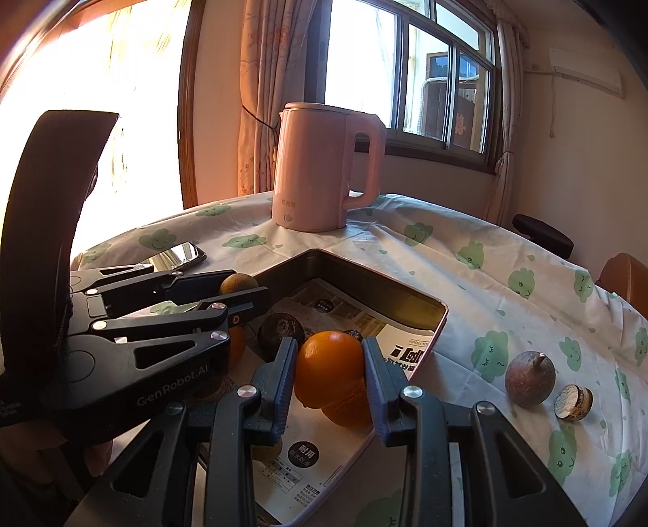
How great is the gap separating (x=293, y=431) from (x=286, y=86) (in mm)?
1074

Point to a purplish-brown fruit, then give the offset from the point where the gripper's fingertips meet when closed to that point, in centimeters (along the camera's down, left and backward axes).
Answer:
[529, 379], offset (4.1, -15.6, -0.3)

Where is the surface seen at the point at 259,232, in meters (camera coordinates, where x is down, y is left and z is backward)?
(-0.078, 0.111, -0.398)

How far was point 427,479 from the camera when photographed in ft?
0.133

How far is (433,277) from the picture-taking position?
300 mm

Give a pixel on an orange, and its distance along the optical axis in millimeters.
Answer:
(330, 375), 102 millimeters

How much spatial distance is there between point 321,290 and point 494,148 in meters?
2.320

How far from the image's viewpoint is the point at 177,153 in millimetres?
812

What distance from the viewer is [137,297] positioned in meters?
0.117

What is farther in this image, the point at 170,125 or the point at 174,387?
the point at 170,125

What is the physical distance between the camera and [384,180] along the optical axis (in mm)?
1304

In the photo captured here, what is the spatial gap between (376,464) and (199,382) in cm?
11.7

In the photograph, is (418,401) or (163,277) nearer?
(418,401)

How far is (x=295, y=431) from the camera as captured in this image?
0.455ft

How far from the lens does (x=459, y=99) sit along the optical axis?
1343 millimetres

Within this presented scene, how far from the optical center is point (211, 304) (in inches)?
4.71

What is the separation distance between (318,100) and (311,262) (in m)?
1.053

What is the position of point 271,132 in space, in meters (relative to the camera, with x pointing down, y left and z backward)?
(-0.572, 0.214, -0.834)
